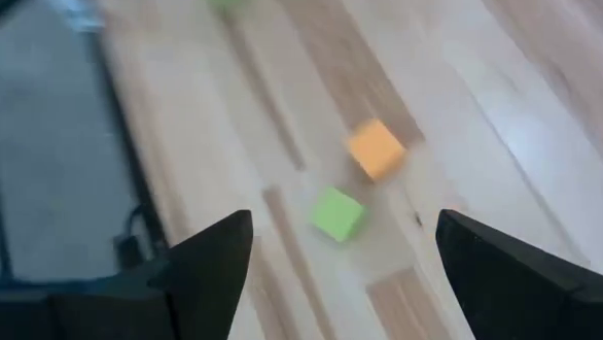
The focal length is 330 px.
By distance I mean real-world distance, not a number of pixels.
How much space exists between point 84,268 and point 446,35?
1.260 ft

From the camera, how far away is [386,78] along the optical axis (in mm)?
259

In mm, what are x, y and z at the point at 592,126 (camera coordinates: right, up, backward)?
(189, 28, -205)

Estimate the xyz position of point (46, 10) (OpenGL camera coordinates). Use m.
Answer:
(-0.318, 0.199, -0.425)

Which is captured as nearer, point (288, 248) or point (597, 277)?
point (597, 277)

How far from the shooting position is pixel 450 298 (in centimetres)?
21.7

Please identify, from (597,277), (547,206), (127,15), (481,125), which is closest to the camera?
(597,277)

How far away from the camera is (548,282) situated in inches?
2.32

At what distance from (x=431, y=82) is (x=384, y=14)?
0.237ft

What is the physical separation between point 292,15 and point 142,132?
184mm

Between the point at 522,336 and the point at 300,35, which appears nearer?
the point at 522,336

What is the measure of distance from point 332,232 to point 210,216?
120 millimetres

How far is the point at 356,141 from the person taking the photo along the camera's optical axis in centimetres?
22.7

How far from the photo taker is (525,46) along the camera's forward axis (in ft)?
0.747

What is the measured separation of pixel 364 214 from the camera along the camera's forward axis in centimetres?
24.5

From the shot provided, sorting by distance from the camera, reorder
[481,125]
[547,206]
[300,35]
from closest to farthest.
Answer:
1. [547,206]
2. [481,125]
3. [300,35]

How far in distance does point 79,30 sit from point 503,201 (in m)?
0.472

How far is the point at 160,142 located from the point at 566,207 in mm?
332

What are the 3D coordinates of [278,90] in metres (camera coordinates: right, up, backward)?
(-0.020, 0.069, -0.290)

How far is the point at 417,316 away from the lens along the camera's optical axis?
22.1 cm

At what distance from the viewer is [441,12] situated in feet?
0.828

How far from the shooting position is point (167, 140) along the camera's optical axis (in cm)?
32.2

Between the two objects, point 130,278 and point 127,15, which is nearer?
point 130,278
